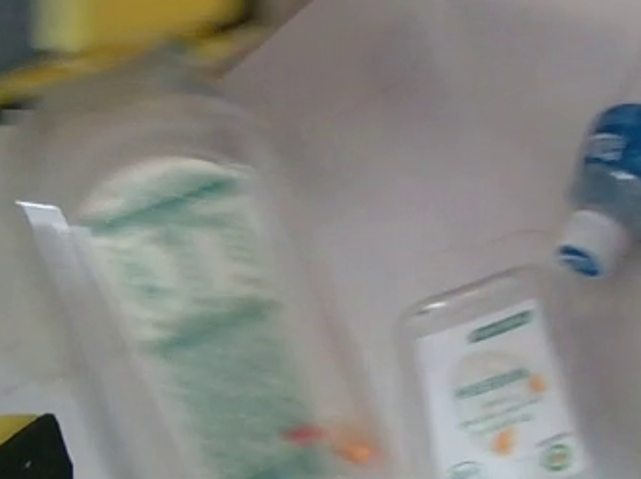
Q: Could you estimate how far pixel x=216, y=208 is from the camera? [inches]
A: Roughly 6.3 inches.
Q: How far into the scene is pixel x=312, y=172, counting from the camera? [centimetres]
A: Roughly 57.5 centimetres.
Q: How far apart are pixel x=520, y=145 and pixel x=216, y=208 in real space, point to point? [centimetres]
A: Roughly 36.5 centimetres.
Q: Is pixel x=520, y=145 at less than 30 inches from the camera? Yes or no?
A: Yes.
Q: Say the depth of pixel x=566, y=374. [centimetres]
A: Roughly 31.2 centimetres.
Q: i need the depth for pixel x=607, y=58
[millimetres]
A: Roughly 501 millimetres.
